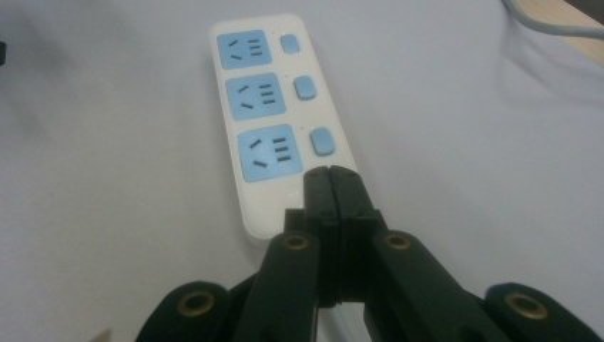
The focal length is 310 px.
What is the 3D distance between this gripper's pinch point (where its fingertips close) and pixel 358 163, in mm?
111

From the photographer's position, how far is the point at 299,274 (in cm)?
6.3

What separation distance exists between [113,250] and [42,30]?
19.6 cm

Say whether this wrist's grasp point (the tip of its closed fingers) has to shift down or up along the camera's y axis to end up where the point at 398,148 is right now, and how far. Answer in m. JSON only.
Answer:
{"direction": "up", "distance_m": 0.022}

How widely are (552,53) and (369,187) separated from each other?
0.225 metres

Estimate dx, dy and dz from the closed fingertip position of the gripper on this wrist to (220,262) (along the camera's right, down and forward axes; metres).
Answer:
(-0.057, 0.048, 0.072)

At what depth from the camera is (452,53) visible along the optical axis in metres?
0.268

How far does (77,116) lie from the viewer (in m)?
0.217

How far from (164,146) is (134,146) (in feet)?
0.066

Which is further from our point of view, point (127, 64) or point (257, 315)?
point (127, 64)

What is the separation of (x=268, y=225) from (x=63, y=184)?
0.458 feet

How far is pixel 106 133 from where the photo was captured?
213mm

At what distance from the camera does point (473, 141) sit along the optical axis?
232 mm

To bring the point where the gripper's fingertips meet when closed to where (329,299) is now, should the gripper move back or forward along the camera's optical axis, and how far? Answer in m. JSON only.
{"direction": "back", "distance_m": 0.030}

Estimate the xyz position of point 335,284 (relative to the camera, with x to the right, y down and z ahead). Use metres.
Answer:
(0.009, 0.030, 0.082)

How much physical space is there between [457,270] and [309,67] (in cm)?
16.3

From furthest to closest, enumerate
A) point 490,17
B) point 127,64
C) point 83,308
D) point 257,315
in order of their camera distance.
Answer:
point 490,17 → point 127,64 → point 83,308 → point 257,315

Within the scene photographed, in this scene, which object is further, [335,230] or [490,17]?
[490,17]

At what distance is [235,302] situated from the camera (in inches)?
2.48

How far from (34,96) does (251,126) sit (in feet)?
0.545

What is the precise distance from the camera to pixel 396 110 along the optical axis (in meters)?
0.239

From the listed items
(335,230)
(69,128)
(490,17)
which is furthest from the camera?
(490,17)

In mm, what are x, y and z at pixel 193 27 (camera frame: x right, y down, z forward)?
(-91, -120, 258)

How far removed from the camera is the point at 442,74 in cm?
25.8

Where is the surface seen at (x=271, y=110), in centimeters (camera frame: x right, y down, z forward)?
(-1.9, -3.8, 19.6)

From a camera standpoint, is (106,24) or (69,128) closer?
(69,128)

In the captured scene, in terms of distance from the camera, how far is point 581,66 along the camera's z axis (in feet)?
0.895
